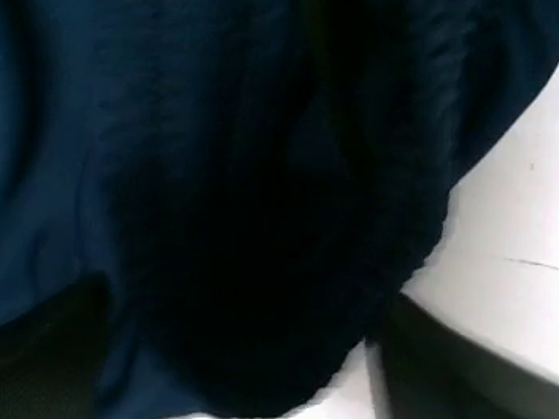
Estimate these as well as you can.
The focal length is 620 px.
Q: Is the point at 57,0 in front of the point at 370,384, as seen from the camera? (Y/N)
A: Y
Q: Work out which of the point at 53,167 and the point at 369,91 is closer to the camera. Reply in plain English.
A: That's the point at 369,91.
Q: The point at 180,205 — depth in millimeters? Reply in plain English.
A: About 143 millimetres.
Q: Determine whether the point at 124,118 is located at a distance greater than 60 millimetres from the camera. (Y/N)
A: Y
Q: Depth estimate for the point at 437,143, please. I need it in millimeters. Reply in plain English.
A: Estimated at 129 millimetres.
